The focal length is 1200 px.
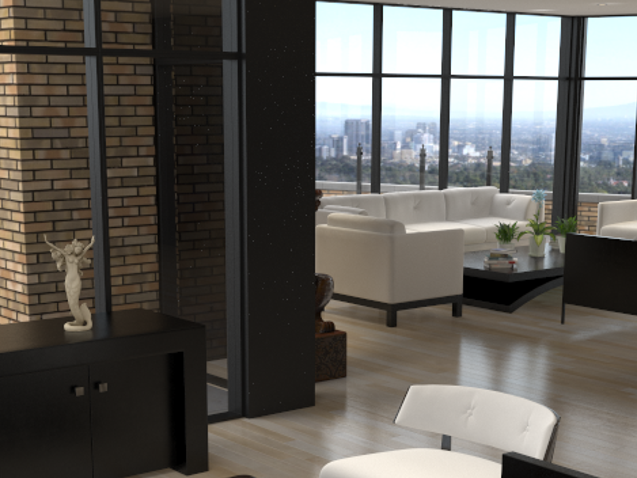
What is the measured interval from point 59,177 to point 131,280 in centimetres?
68

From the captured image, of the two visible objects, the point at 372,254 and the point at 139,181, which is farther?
the point at 372,254

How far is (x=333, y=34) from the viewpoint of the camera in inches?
480

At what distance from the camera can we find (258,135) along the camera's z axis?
22.1ft

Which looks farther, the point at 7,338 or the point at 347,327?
the point at 347,327

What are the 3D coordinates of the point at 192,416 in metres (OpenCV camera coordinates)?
(-0.61, 0.86, 5.77)

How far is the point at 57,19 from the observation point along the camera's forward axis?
19.8ft

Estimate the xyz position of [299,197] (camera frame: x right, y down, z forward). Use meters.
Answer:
(-0.11, -0.23, 6.94)

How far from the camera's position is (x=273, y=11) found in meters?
6.71

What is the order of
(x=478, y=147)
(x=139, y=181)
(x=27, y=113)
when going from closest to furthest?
(x=27, y=113), (x=139, y=181), (x=478, y=147)

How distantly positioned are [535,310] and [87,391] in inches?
229

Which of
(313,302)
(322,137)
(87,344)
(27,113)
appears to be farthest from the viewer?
(322,137)

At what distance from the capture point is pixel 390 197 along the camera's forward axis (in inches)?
489

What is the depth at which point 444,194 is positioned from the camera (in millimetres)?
12906

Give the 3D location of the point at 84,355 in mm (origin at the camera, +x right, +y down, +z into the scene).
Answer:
(-1054, 523, 5381)

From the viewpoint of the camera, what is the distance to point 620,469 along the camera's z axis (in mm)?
5926

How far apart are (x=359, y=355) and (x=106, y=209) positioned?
294 cm

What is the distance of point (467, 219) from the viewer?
42.5ft

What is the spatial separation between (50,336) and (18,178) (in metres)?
0.91

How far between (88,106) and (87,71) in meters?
0.17

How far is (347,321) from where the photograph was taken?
9.95 meters

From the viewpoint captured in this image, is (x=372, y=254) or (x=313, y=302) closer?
(x=313, y=302)

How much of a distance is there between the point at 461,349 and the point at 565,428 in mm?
2186
